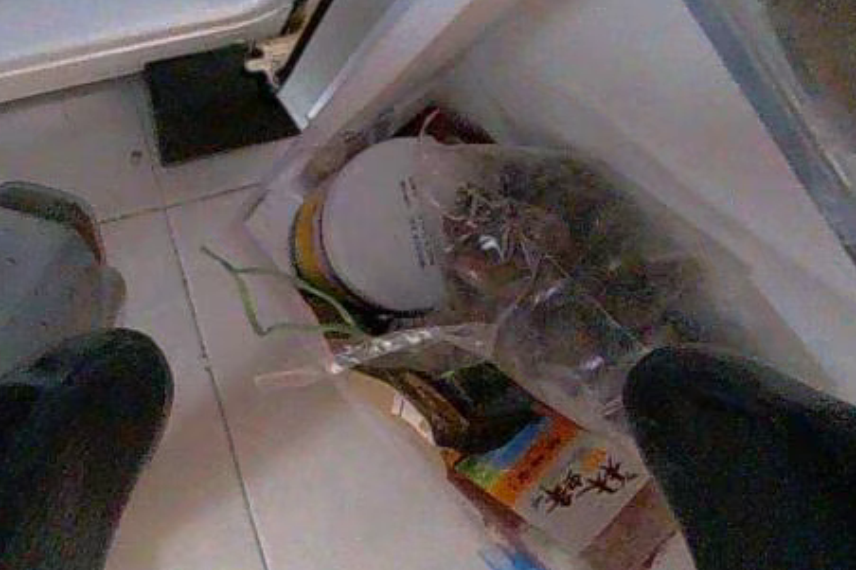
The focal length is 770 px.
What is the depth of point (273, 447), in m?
0.54
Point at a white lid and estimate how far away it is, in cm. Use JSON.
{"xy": [381, 239], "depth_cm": 35.5}
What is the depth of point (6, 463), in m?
0.07
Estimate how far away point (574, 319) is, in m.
0.29
